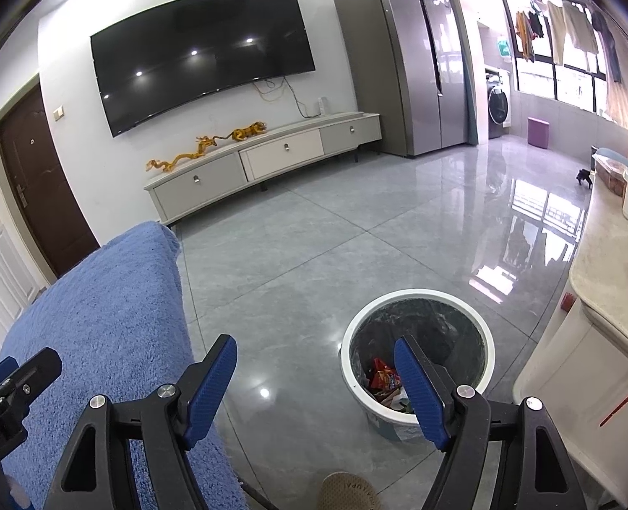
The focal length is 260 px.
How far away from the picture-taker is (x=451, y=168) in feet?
5.323

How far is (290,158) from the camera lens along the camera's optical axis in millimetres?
1706

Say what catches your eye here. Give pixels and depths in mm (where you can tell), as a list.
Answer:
- white round trash bin (419, 304): 436 mm
- beige counter (603, 287)
- slipper (346, 500)

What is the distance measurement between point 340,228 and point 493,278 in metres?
0.701

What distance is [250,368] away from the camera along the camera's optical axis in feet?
2.167

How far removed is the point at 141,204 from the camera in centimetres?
154.2

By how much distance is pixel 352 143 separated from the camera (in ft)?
6.164

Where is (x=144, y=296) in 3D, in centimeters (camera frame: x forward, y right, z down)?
(24.3, -19.2, 4.4)

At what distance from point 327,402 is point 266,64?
2018mm

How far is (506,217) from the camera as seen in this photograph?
3.339ft

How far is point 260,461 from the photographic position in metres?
0.439

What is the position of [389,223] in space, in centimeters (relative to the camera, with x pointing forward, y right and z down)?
(113.8, 34.2, -14.5)

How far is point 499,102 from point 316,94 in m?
2.267

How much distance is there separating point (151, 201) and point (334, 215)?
1322 millimetres

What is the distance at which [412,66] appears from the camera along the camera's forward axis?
1.425 m

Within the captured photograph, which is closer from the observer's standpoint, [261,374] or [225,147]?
[261,374]

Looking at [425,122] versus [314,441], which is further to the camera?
[425,122]

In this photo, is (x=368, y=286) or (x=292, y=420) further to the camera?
(x=368, y=286)
